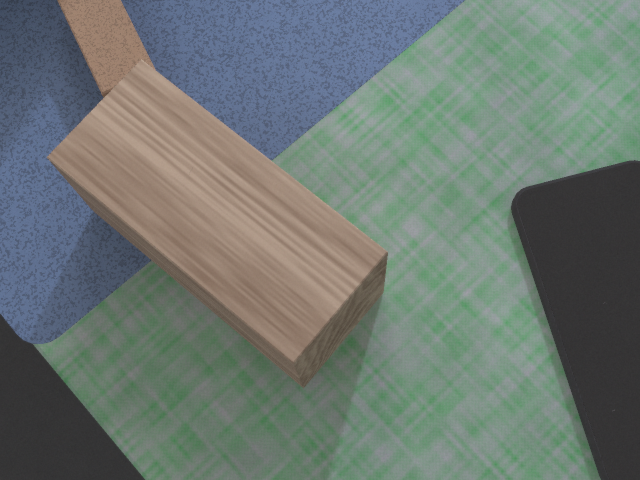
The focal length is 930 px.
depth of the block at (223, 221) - 38.6 centimetres
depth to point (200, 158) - 39.5 centimetres
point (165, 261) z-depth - 40.3 centimetres
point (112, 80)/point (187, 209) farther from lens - point (112, 80)
